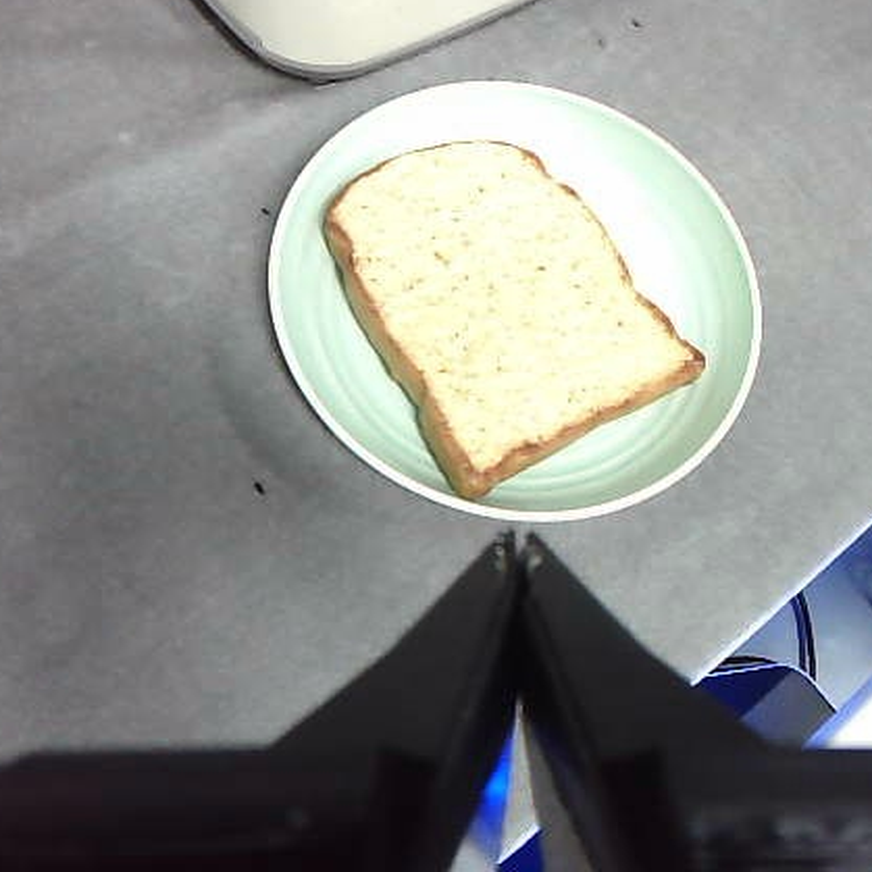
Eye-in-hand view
Q: Before I do anything, I need to know how wide the bread at (494, 298) is. (Unit: millimetres) No need to be exact. Number only.
A: 109
Q: The plate at (671, 225) — how wide is it in reality? (Unit: millimetres) No need to be exact. Number only.
A: 197
